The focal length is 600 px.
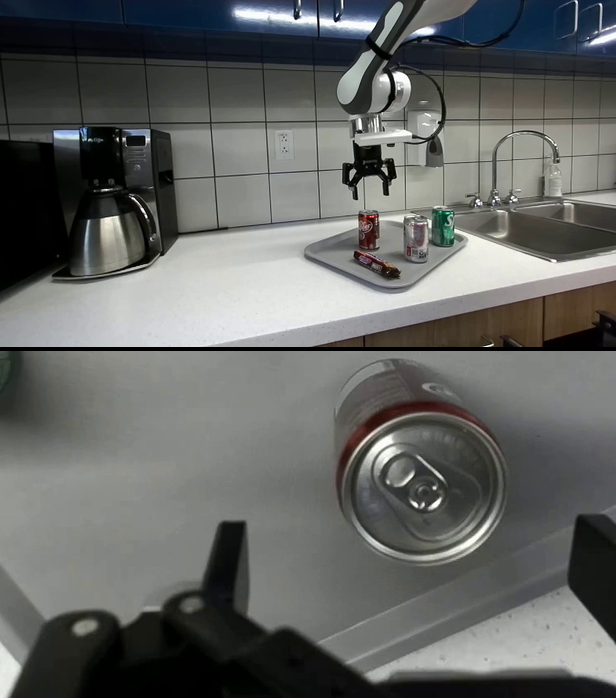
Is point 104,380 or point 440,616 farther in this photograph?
point 440,616

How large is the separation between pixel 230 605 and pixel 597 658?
0.297 metres

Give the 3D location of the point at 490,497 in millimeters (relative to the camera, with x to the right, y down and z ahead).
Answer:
(59, -9, 195)

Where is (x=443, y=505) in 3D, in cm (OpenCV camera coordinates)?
(4.4, -0.6, 19.6)

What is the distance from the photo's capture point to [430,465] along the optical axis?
192 mm

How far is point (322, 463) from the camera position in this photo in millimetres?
303

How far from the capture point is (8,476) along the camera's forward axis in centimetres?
31.1

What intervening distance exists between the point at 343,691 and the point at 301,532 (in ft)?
0.773

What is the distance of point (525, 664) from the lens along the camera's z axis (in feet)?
1.156

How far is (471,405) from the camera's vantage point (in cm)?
28.9

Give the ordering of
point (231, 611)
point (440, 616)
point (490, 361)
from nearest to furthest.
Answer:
point (231, 611), point (490, 361), point (440, 616)

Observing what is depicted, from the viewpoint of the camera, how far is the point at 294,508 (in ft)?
1.029

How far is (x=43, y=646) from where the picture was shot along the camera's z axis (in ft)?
0.334

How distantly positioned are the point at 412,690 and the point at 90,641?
0.054m

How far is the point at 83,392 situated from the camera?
0.291 meters

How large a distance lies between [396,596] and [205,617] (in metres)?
0.233

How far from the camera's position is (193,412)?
0.964ft

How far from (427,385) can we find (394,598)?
144 mm

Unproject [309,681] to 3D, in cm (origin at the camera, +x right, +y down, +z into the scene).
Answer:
(0.0, 2.2, 8.7)

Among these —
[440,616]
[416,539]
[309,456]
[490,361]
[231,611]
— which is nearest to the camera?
[231,611]

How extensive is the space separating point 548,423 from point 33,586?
28.6 centimetres
